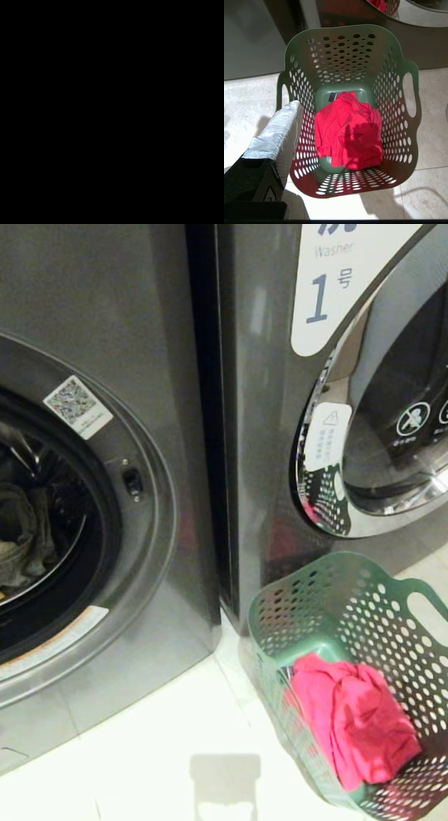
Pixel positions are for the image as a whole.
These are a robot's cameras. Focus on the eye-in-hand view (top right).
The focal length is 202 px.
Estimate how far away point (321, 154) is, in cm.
64.7
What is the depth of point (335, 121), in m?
0.65
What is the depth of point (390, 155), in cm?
58.9
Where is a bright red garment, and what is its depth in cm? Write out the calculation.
Location: (349, 130)
Endpoints: (345, 91), (350, 169)
Size in the image = √((350 − 345)² + (169 − 91)²) = 78 px
Physical size ≈ 26.1 cm
Depth = focal length × physical size / size in the image = 202 × 26.1 / 78 = 67.6 cm
